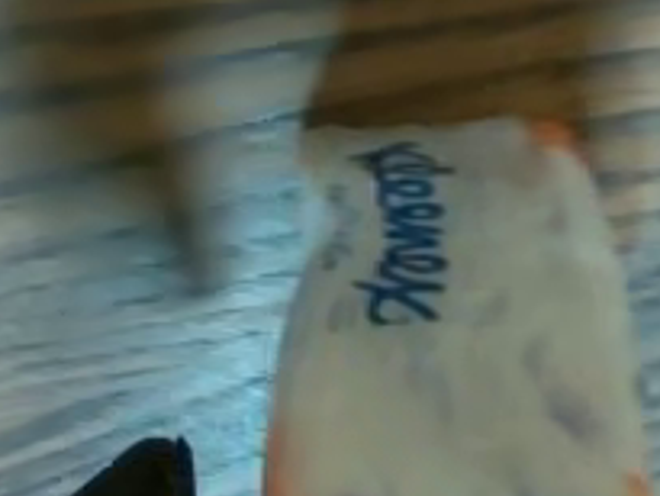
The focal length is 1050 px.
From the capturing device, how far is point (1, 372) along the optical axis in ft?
0.393

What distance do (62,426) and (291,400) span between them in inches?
1.87

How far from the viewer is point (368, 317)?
8.6 centimetres

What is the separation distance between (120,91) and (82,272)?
2.1 cm

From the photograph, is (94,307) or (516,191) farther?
(94,307)

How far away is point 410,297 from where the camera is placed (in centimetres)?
8.7

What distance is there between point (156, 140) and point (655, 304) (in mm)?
57

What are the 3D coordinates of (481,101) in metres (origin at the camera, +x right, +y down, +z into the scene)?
(0.015, -0.015, 0.102)

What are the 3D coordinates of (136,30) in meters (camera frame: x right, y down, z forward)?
(-0.018, -0.020, 0.098)

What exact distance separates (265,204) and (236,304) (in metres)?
0.013

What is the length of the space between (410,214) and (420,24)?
1.9cm

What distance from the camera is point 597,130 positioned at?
0.104 m

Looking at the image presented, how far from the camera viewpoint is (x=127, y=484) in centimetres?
8.7

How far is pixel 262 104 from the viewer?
0.336ft

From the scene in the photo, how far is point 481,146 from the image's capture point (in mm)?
101

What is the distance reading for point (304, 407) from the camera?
83 millimetres

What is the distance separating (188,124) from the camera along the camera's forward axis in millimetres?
104

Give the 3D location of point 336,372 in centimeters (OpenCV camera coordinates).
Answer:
(0.1, 0.9, 8.4)
